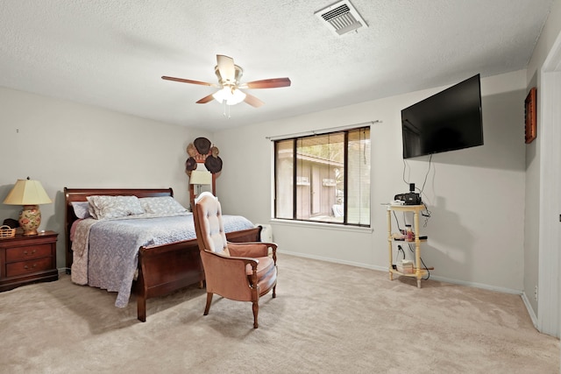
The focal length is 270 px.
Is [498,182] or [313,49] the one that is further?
[498,182]

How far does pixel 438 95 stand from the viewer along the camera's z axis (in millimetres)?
2902

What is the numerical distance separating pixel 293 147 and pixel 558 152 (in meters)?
3.47

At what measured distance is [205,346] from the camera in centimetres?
197

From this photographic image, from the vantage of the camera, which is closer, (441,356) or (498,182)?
(441,356)

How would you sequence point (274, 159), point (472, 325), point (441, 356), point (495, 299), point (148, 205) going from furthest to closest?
point (274, 159) → point (148, 205) → point (495, 299) → point (472, 325) → point (441, 356)

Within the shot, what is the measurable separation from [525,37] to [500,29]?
33 centimetres

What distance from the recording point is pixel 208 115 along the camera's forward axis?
4.63m

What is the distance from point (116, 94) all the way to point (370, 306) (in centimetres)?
405

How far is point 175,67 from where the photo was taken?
9.32 feet

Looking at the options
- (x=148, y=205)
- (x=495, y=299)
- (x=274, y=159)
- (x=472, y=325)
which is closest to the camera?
(x=472, y=325)

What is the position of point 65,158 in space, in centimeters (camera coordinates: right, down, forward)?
(-311, -42, 390)

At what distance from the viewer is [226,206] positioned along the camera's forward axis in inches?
224

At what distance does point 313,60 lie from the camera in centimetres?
274

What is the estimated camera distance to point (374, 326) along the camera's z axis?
2270mm

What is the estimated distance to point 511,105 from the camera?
2953mm

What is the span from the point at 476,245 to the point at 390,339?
73.8 inches

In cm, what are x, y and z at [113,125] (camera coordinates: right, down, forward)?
(-272, -100, 439)

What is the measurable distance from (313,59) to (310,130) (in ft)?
6.10

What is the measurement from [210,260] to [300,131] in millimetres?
2932

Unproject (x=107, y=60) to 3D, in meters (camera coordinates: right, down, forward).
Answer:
(-1.74, -1.27, 2.71)

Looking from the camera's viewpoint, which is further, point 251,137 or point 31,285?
point 251,137

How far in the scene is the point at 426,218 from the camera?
3.47 m
